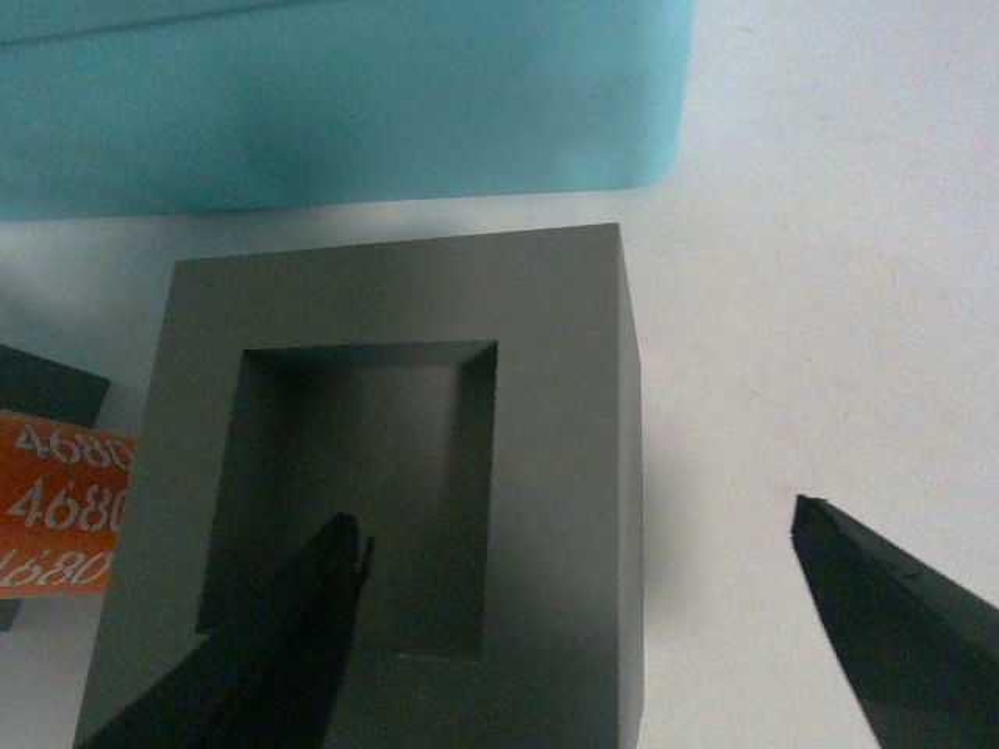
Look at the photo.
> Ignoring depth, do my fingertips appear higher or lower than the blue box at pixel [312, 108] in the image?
Lower
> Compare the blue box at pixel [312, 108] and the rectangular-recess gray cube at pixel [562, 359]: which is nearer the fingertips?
The rectangular-recess gray cube
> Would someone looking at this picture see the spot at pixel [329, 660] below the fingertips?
Yes
